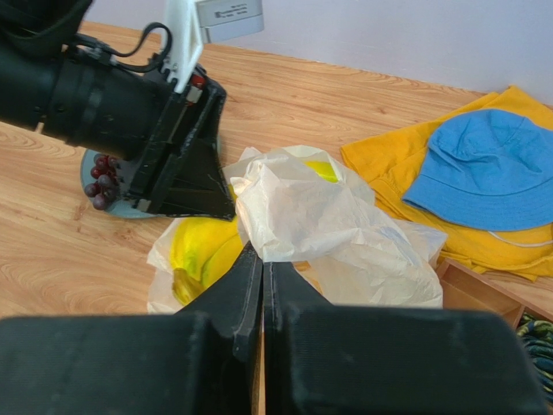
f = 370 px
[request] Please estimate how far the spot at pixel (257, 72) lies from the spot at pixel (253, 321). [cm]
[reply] 67 centimetres
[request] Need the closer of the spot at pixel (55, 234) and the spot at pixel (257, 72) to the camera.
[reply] the spot at pixel (55, 234)
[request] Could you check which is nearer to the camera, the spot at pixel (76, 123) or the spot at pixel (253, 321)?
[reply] the spot at pixel (253, 321)
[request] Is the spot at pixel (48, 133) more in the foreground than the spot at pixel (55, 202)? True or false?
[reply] true
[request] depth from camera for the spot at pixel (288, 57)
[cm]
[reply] 70 centimetres
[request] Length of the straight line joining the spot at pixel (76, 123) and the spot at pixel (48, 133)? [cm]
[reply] 2 centimetres
